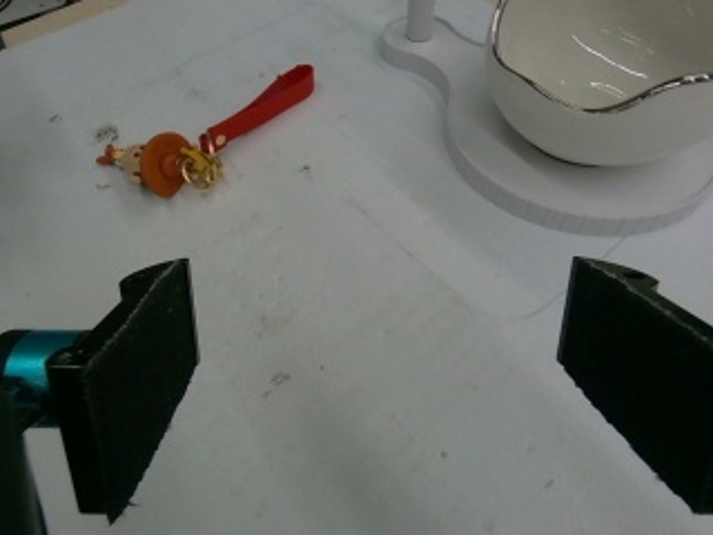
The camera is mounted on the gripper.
**Question:** Say how far point (344, 72) is from point (275, 310). Give it in centimetres. Leave out the unit.
**Answer:** 21.5

**Question:** Say how far point (533, 74) is from point (319, 141). Give it in centimetres. Leave out the unit.
**Answer:** 14.7

**Question:** Say how far point (689, 181) is from point (159, 128). Give it in centimetres. Leave out the unit.
**Answer:** 34.5

**Question:** Report the depth value at point (319, 141). Give it in centimetres. Leave out the unit.
**Answer:** 33.1

**Question:** Find the depth of point (689, 181). Give it in centimetres. Leave out the unit.
**Answer:** 29.1

**Question:** Which of point (275, 310) and point (159, 128) is at the front, depth-wise?
**Answer:** point (275, 310)

**Question:** Let me know the depth of point (533, 74). Give it in centimetres. Leave out the unit.
**Answer:** 32.3

